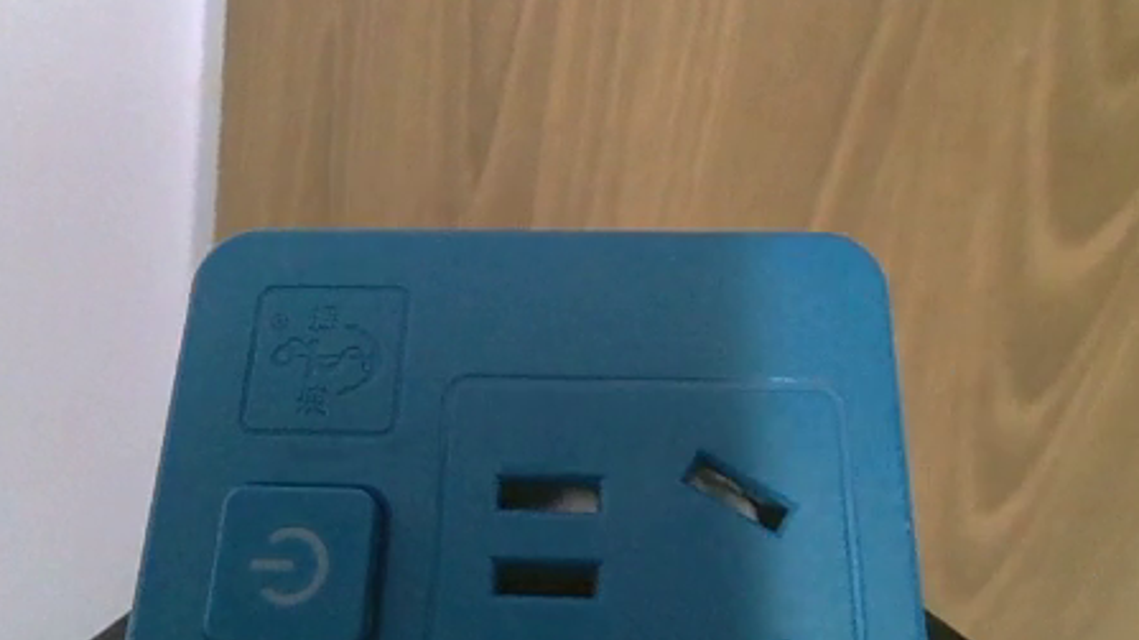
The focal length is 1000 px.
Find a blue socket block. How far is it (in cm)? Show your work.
Pixel: (531, 580)
Endpoints: (143, 568), (916, 568)
Size in pixels = 916 − 143 = 773 px
Real size ≈ 5.7 cm
Distance from the camera = focal length × real size / size in pixels = 1000 × 5.7 / 773 = 7.4 cm
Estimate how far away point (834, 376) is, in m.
0.077
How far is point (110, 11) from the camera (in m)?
0.366
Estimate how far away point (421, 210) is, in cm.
32.4
